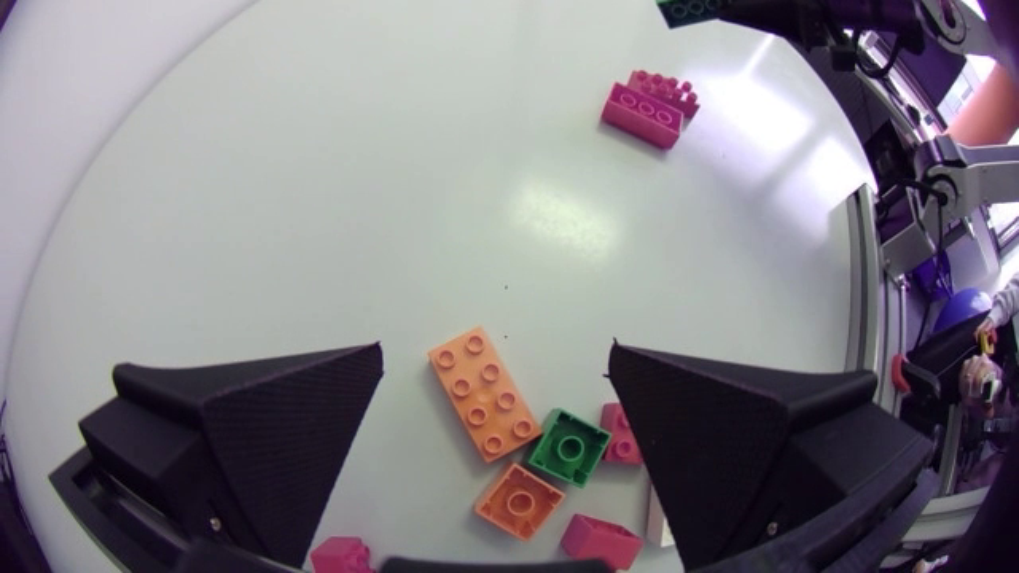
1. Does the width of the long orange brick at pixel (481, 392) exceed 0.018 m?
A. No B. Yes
B
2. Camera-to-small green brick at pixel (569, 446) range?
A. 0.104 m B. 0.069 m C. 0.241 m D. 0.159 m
D
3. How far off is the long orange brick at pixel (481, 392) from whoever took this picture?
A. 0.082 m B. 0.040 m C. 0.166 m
C
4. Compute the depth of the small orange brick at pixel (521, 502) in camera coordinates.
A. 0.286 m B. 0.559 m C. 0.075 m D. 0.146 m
D
